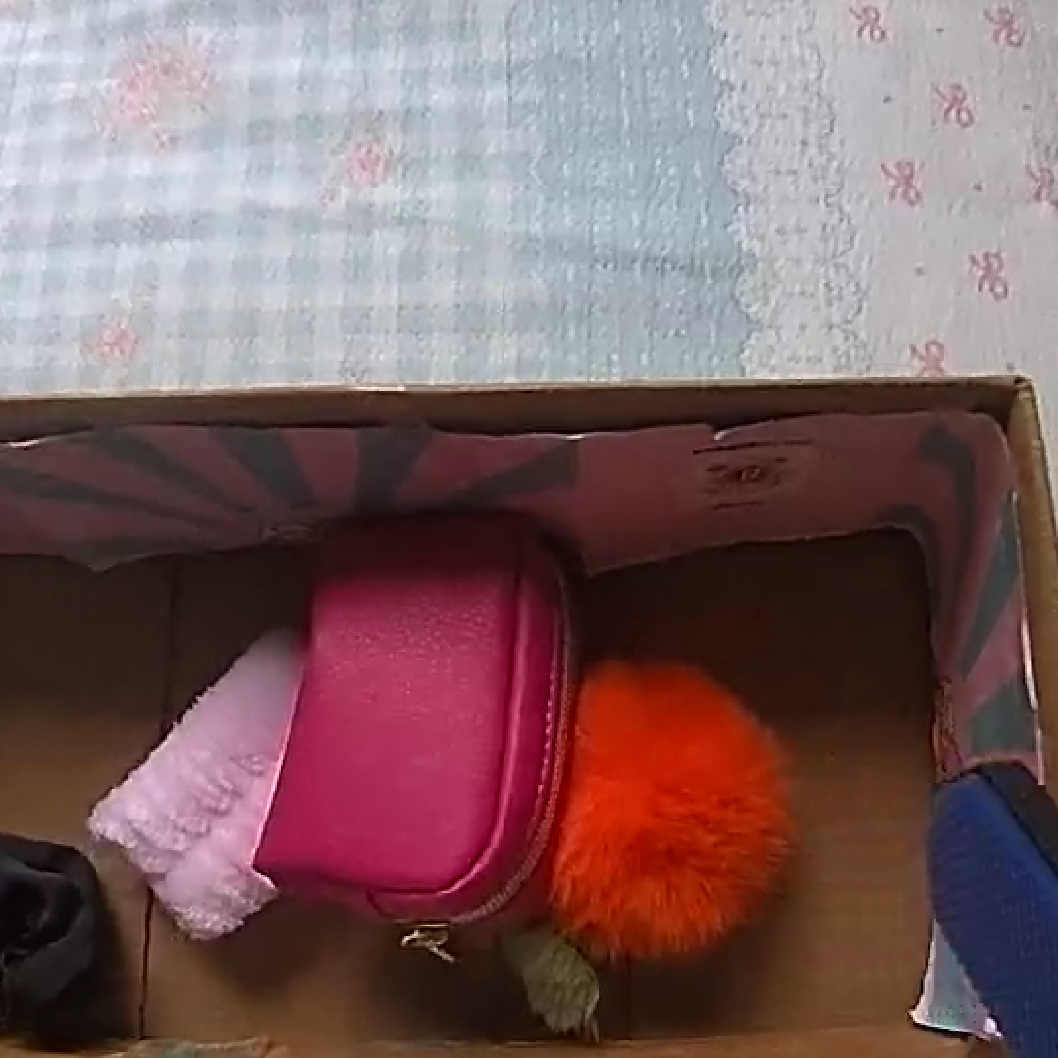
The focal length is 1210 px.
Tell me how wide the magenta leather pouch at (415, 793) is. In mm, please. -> roughly 63 mm
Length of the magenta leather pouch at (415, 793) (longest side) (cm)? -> roughly 9.7 cm
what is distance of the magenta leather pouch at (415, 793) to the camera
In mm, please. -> roughly 262 mm
